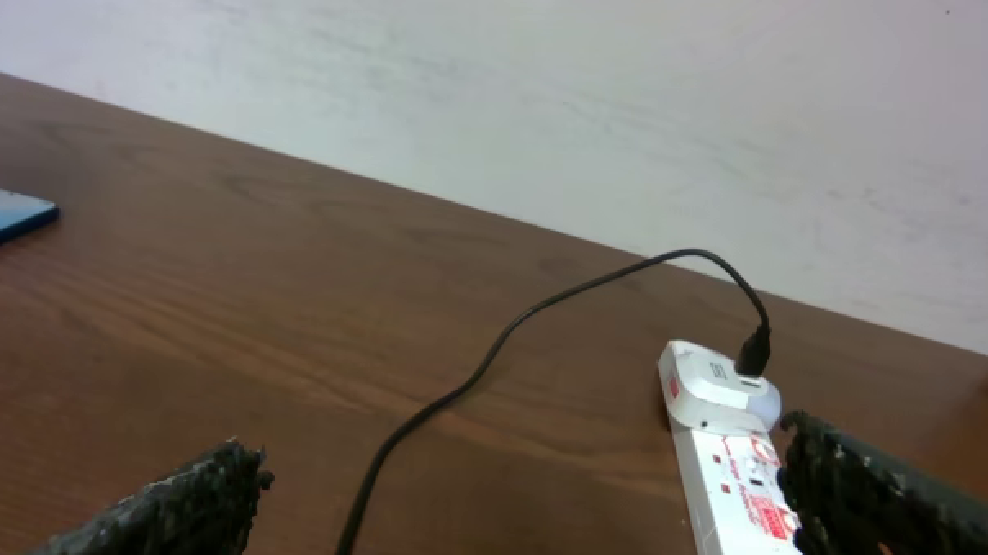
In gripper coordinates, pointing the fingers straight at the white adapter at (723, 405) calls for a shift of 5.3 in right and 5.2 in down.
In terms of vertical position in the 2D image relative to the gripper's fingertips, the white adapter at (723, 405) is further up.
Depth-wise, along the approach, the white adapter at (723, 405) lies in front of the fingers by 7.8 in.
